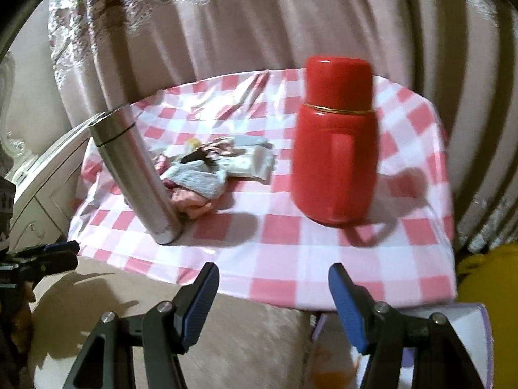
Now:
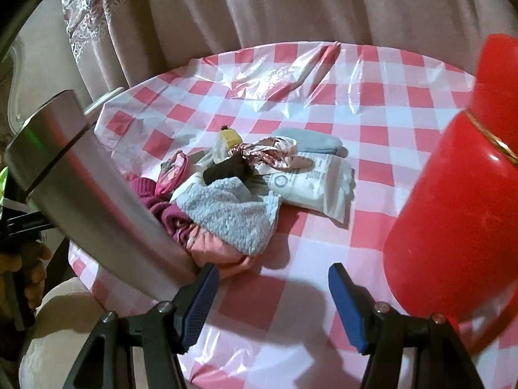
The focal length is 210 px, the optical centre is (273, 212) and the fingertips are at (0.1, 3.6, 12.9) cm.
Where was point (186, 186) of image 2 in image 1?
[169, 169]
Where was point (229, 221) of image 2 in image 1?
[197, 179]
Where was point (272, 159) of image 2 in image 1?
[220, 150]
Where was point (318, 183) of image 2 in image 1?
[248, 159]
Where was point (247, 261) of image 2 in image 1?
[209, 204]
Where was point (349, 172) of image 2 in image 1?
[271, 155]
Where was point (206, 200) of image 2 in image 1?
[183, 169]
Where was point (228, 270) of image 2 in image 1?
[198, 210]
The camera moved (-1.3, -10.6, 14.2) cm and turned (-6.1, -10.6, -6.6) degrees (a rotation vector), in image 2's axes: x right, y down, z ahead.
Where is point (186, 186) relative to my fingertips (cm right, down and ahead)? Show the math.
Match in image 1: (169, 169)
Lens distortion: too large to triangulate
Estimated depth ≈ 25.3 cm
Right of the camera ≈ -11.3 cm
Down from the camera ≈ -3.4 cm
From the fingertips = (right, down, depth) - fingertips = (-11.3, -3.4, 25.3) - (0.1, 3.6, 12.9) = (-11.4, -7.0, 12.4) cm
Is that point where the fingertips would close? no
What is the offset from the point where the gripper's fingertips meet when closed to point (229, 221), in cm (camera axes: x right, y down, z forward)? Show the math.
Match in image 1: (197, 179)
Lens distortion: small
Without the rotation = (197, 179) rotated by (6.1, 10.6, 6.6) degrees = (243, 151)
Shift in y = 151 - 221 = -70 px
Pixels from centre = 151 - 212 = -61 px
Depth = (focal length · move down - pixels from centre · move ahead) / shift = (210 · (-10.6) - (-61) · 14.2) / (-70) = (-2226 - (-866.2)) / (-70) = -1359.8 / (-70) = 19.4 cm
Right of the camera = (x - centre x) · depth / focal length = (229 - 273) · 19.4 / 210 = -4.1 cm
Down from the camera = (y - centre y) · depth / focal length = (221 - 212) · 19.4 / 210 = 0.8 cm
From the fingertips = (right, down, depth) - fingertips = (-4.1, 0.8, 19.4) - (0.1, 3.6, 12.9) = (-4.2, -2.8, 6.5) cm
Is that point where the fingertips would close? no
